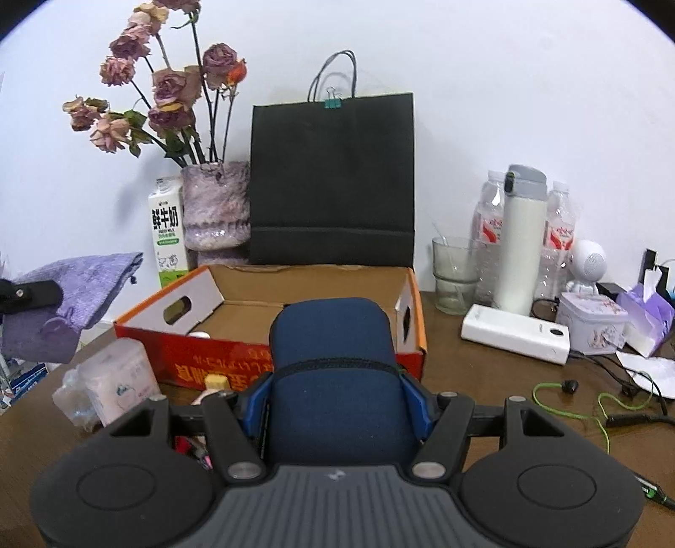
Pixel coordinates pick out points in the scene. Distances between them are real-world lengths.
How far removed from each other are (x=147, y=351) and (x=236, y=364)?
0.374ft

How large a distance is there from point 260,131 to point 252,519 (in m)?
0.499

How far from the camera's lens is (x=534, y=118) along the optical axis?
0.410 metres

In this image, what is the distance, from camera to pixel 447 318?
454 millimetres

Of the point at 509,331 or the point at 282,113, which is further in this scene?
the point at 282,113

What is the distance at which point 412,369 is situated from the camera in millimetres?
244

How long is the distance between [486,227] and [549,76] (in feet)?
1.142

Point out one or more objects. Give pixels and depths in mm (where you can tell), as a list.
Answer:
- drinking glass (454,274)
- cardboard box (295,291): 487 mm
- green cable (567,414)
- dark blue case (333,371): 109 mm
- milk carton (167,236): 527 mm
- white flask (521,236): 368 mm

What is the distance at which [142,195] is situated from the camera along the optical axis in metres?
0.620

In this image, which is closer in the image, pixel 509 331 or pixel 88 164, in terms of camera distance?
pixel 509 331

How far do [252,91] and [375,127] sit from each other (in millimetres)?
286

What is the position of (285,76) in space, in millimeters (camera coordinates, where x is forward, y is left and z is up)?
(466, 99, 423)

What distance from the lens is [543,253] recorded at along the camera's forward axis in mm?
457

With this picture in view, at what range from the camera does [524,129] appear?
0.425m

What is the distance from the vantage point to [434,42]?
39.4 centimetres

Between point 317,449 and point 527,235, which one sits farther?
point 527,235

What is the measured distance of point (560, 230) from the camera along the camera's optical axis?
0.432m

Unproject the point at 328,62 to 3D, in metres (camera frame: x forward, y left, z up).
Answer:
(0.439, 0.018, 0.433)
